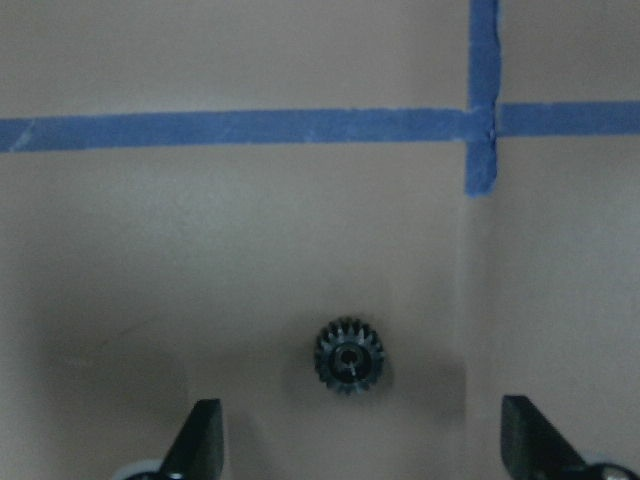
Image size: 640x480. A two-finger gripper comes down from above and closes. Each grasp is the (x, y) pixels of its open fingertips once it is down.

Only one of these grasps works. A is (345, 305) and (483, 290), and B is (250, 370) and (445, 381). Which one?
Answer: B

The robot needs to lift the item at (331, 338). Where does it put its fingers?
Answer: [[282, 364], [417, 345]]

